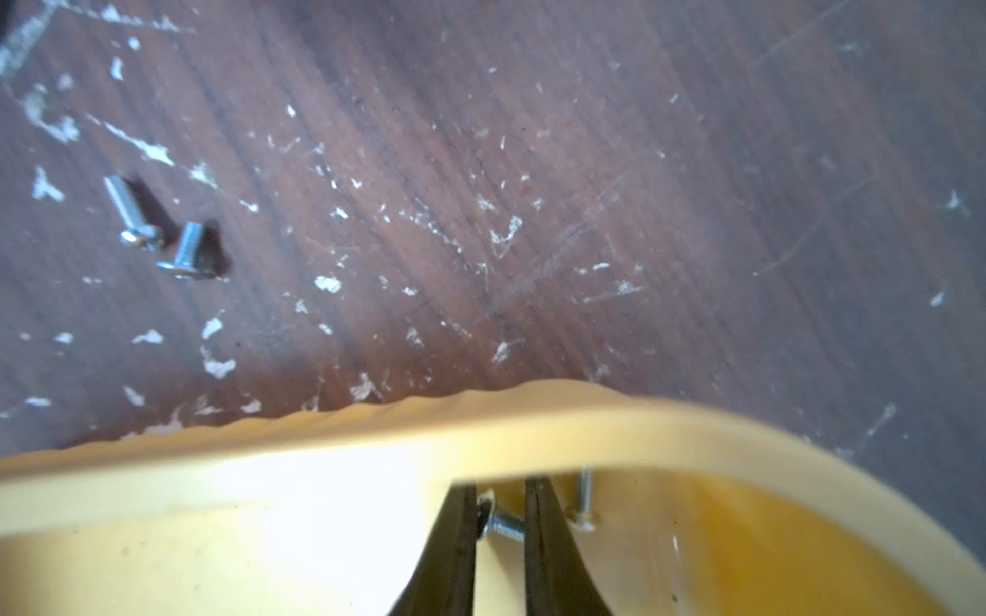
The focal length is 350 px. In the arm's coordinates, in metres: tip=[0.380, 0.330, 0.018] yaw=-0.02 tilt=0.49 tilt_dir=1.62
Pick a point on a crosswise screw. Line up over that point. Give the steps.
Crosswise screw: at (502, 524)
Going straight down, the gripper lands at: (494, 491)
Offset right in the image ~ 0.002 m
Offset up in the image ~ -0.008 m
Image right, in the arm's axes = (cos(yaw), sin(yaw)) = (cos(-0.02), sin(-0.02)) = (1.000, -0.020)
Image up, in the arm's axes = (-sin(yaw), cos(yaw)) = (0.020, 1.000)
Move = offset right * image right + offset up * image up = 0.002 * (1.000, -0.020) + (-0.008) * (0.020, 1.000) = (0.002, -0.008) m
Goal = tip + move = (0.380, 0.330) + (0.002, -0.008) = (0.382, 0.322) m
Length of the move = sqrt(0.002**2 + (-0.008)**2) = 0.008 m
Lined up already (within 0.02 m)? 0.008 < 0.02, so yes
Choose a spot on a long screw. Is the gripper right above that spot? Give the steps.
Long screw: at (130, 212)
Going straight down, the gripper lands at: (494, 491)
Offset right in the image ~ -0.106 m
Offset up in the image ~ 0.074 m
Image right, in the arm's axes = (cos(yaw), sin(yaw)) = (cos(-0.02), sin(-0.02)) = (1.000, -0.020)
Image up, in the arm's axes = (-sin(yaw), cos(yaw)) = (0.020, 1.000)
Move = offset right * image right + offset up * image up = -0.106 * (1.000, -0.020) + 0.074 * (0.020, 1.000) = (-0.105, 0.076) m
Goal = tip + move = (0.380, 0.330) + (-0.105, 0.076) = (0.275, 0.406) m
Length of the move = sqrt((-0.105)**2 + 0.076**2) = 0.130 m
Lined up (within 0.02 m)? 0.130 >= 0.02, so no
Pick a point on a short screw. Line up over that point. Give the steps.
Short screw: at (187, 255)
Going straight down, the gripper lands at: (494, 491)
Offset right in the image ~ -0.087 m
Offset up in the image ~ 0.062 m
Image right, in the arm's axes = (cos(yaw), sin(yaw)) = (cos(-0.02), sin(-0.02)) = (1.000, -0.020)
Image up, in the arm's axes = (-sin(yaw), cos(yaw)) = (0.020, 1.000)
Move = offset right * image right + offset up * image up = -0.087 * (1.000, -0.020) + 0.062 * (0.020, 1.000) = (-0.086, 0.064) m
Goal = tip + move = (0.380, 0.330) + (-0.086, 0.064) = (0.294, 0.394) m
Length of the move = sqrt((-0.086)**2 + 0.064**2) = 0.107 m
Lined up already (within 0.02 m)? 0.107 >= 0.02, so no
